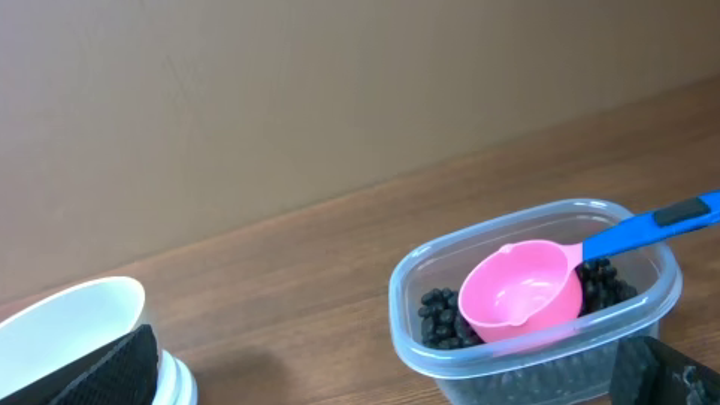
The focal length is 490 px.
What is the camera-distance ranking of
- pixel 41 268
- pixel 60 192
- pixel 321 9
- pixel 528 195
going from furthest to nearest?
1. pixel 41 268
2. pixel 60 192
3. pixel 321 9
4. pixel 528 195

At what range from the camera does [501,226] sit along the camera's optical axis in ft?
1.08

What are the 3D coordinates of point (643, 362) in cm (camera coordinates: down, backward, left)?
(2.9, -8.6, -5.2)

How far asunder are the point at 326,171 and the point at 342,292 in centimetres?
22.1

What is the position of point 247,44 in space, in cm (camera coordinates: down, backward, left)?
(-18.4, -56.4, 13.0)

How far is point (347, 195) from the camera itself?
0.64 m

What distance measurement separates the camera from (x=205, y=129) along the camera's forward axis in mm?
611

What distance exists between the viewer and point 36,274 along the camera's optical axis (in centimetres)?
70.8

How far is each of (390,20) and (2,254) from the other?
0.61 meters

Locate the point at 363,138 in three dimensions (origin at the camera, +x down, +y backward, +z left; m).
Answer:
(-0.082, -0.615, -0.006)

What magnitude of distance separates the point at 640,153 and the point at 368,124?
31.0cm

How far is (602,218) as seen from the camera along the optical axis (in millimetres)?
303

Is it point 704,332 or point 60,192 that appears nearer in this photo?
point 704,332

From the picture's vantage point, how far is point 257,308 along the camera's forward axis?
0.48m

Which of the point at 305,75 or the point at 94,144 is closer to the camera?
the point at 305,75

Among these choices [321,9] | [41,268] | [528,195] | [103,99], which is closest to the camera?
[528,195]

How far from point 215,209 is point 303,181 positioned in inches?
4.96

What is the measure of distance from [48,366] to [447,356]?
341 mm

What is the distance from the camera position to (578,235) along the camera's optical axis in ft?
1.04

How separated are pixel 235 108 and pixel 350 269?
258mm

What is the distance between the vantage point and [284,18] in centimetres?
55.0

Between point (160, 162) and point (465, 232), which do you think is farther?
point (160, 162)

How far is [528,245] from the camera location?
30.8cm
